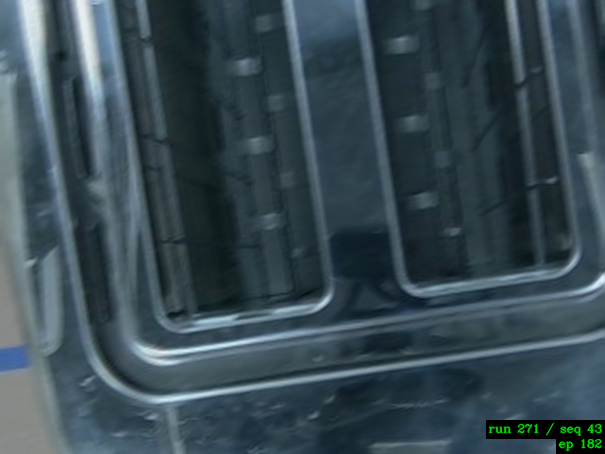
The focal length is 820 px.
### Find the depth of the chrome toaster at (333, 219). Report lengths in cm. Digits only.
17.6

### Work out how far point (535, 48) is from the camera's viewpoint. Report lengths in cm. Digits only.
18.1

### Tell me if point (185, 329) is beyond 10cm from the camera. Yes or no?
yes

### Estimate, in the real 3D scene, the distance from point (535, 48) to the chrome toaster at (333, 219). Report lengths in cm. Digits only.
5.9

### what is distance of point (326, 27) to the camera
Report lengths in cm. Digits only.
17.8

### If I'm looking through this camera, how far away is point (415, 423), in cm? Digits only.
17.1

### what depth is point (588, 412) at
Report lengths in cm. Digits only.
16.7

